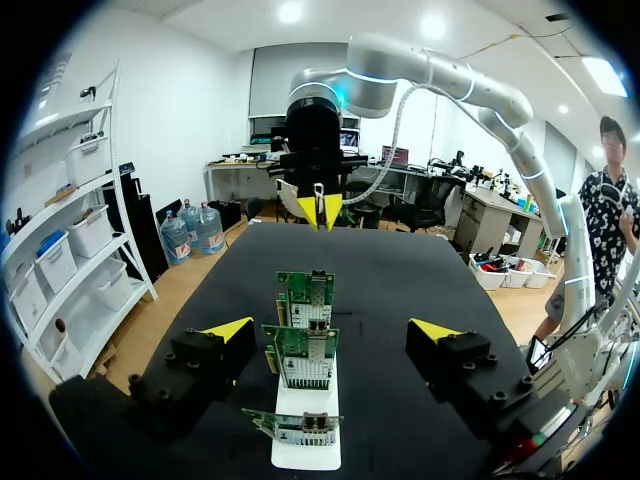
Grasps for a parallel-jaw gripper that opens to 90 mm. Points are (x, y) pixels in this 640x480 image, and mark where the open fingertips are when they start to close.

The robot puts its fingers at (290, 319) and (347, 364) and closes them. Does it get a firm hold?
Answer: Yes

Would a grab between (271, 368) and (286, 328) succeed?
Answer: Yes

